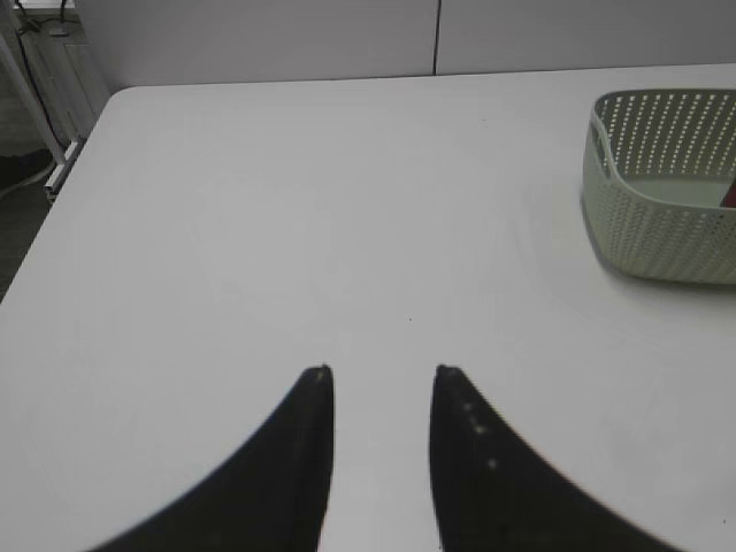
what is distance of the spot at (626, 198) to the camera ~0.387 metres
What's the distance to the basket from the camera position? ~0.381 metres
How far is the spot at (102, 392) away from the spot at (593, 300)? ~0.352 metres
